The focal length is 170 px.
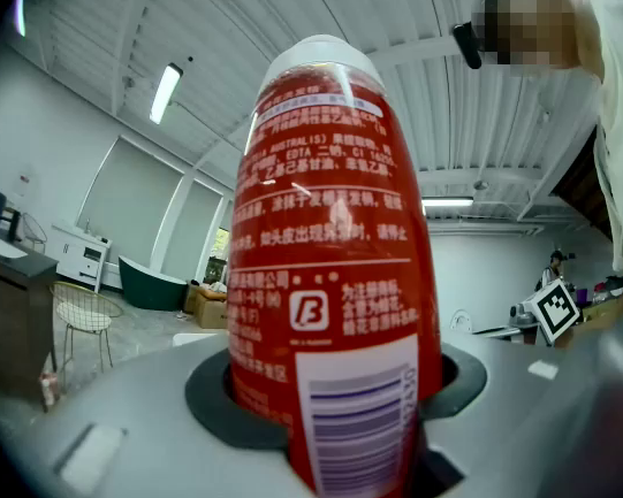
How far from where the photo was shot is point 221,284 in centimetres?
277.0

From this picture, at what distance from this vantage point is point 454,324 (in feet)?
7.57

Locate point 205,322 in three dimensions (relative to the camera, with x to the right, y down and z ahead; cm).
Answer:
(-163.8, 112.1, 242.1)

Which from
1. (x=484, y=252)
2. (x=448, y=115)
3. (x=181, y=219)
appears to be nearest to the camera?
(x=448, y=115)

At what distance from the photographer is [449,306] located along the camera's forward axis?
98.54 inches

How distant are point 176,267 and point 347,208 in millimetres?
4039

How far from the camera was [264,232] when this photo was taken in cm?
4.9

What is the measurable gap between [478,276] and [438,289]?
32.10 inches

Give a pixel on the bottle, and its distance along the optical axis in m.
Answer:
[328, 237], 0.042 m

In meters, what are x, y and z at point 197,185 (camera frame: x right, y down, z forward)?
(-2.385, -1.272, 3.230)

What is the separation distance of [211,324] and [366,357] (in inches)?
123.26

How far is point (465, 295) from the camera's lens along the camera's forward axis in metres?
2.38

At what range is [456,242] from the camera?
2.70 metres

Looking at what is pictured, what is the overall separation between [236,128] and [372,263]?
104.51 inches

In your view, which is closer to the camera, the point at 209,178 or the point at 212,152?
the point at 212,152

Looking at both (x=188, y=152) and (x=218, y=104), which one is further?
(x=188, y=152)

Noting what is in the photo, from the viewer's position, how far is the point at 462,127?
1153 millimetres

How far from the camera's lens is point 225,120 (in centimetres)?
193.3
